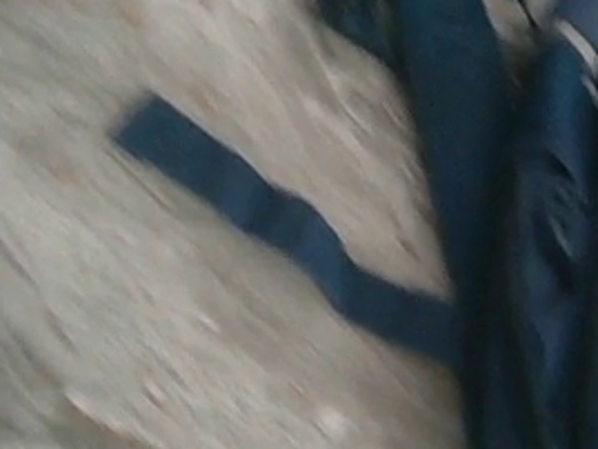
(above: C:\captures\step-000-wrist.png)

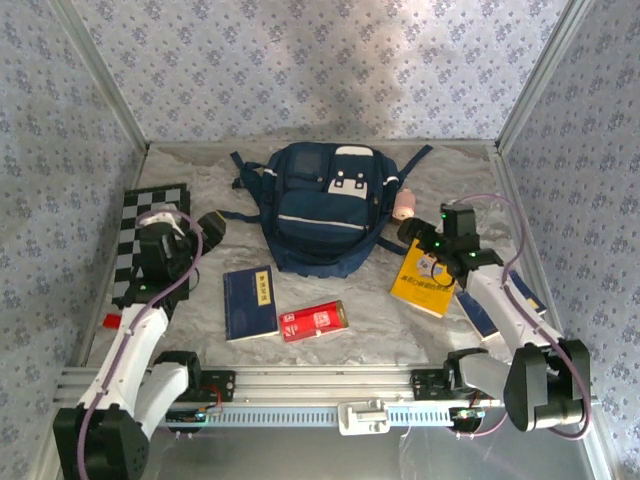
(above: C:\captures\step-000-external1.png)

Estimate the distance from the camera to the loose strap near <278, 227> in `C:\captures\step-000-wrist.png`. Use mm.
~318 millimeters
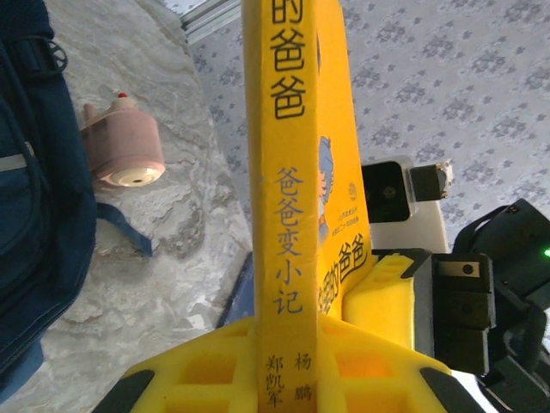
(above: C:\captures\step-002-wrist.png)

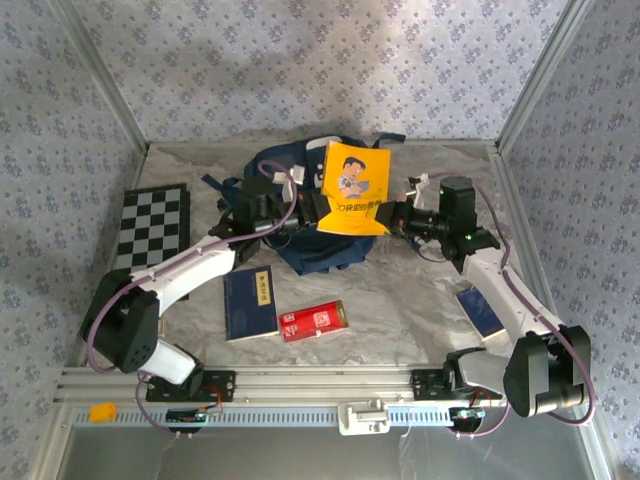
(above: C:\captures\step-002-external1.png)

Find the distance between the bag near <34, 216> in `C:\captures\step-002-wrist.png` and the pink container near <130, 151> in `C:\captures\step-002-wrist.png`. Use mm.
~106 millimeters
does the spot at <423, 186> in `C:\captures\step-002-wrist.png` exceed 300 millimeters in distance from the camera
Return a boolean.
False
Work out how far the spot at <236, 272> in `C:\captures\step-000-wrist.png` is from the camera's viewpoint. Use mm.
~310 millimeters
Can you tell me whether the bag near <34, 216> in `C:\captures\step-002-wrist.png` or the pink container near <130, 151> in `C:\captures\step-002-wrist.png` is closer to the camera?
The bag
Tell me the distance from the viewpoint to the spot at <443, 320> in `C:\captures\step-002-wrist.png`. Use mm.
~190 millimeters
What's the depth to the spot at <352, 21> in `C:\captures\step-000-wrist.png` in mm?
~377 millimeters
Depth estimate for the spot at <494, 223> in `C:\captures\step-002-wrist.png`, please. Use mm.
~258 millimeters
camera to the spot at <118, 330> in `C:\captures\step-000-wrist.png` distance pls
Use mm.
~282 millimeters
